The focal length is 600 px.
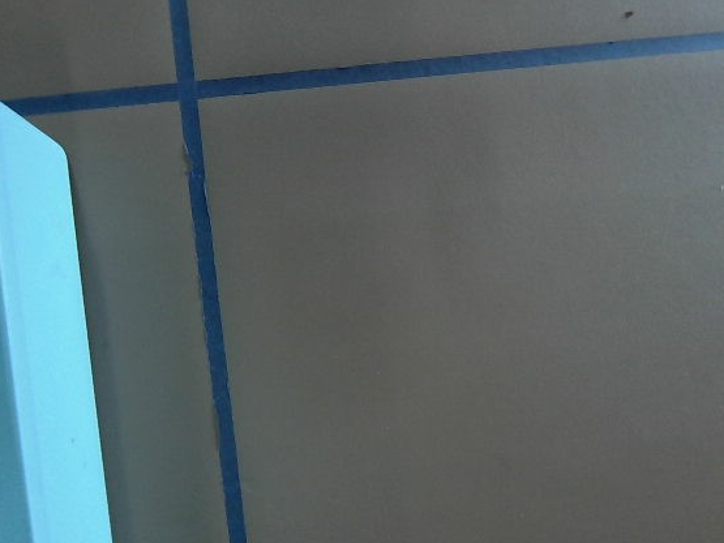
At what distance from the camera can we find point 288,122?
348 millimetres

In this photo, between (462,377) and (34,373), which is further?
(462,377)

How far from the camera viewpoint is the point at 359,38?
34.9 centimetres

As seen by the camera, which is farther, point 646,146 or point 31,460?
point 646,146

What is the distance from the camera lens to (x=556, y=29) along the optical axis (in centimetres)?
35.7

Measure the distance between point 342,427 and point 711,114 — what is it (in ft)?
0.941

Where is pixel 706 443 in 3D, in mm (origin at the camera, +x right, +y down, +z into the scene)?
(207, 103, 365)

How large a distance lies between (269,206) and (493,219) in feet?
0.430

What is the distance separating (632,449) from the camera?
0.363 meters

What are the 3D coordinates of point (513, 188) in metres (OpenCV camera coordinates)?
(0.089, -0.049, 0.356)

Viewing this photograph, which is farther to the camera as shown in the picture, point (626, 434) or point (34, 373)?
point (626, 434)

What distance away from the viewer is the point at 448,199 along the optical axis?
1.161ft

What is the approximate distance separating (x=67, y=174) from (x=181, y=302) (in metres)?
0.096

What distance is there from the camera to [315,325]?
1.149ft

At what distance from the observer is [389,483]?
35.4 cm

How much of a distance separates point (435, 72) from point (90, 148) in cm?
20.2

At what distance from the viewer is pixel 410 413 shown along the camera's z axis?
354mm

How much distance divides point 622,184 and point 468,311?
11.8 centimetres

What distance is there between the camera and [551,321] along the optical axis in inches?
14.13

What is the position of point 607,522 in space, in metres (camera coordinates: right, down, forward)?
(0.147, 0.151, 0.362)
